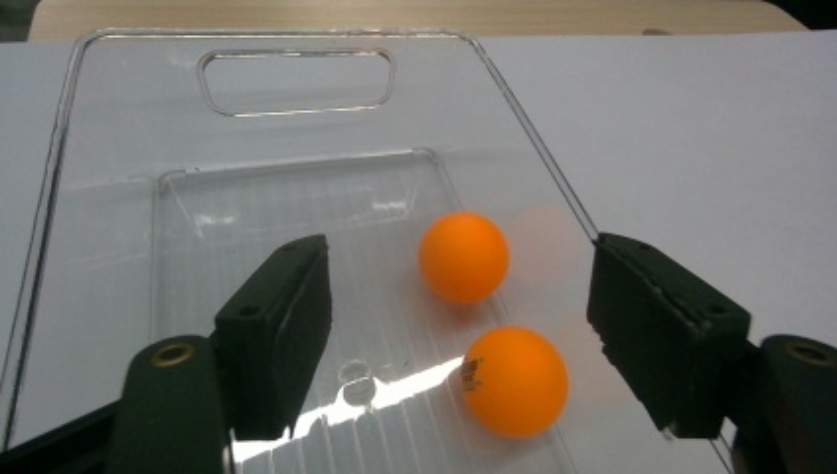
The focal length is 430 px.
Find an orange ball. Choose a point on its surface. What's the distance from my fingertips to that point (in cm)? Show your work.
Where the fingertips would meet: at (455, 265), depth: about 11.4 cm
Orange ball: at (516, 384), depth: about 14.9 cm
Forward = object depth - fingertip depth = 14.9 - 11.4 = 3.5 cm
Right of the fingertips: about 2.4 cm
Down from the fingertips: about 4.4 cm
Total distance = sqrt(forward^2 + right^2 + down^2) = sqrt(3.5^2 + 2.4^2 + 4.4^2) = 6.1 cm
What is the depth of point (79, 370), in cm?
16.3
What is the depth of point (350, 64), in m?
0.297
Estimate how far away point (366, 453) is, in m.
0.163
